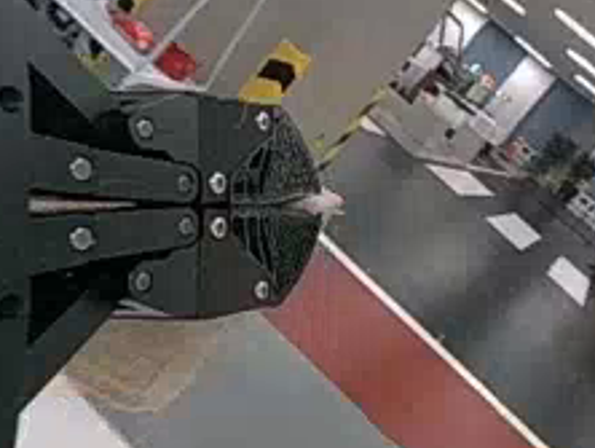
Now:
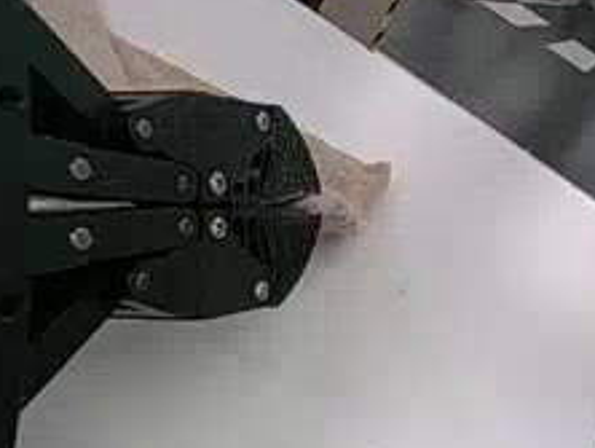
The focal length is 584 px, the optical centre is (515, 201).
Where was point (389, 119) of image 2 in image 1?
out of view
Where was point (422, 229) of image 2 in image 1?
out of view
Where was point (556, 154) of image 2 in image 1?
[470, 344]
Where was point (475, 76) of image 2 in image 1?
[401, 244]
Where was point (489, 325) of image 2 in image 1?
out of view
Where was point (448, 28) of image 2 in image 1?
[386, 188]
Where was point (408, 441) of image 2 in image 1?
out of view
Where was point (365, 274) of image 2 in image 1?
out of view
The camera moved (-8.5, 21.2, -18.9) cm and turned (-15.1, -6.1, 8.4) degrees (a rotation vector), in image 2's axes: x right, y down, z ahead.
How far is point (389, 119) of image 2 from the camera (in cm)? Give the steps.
Match in image 1: out of view, so can't triangulate
Depth ≈ 51.6 cm
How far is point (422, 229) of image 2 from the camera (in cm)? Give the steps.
Match in image 1: out of view, so can't triangulate
Depth ≈ 39.9 cm
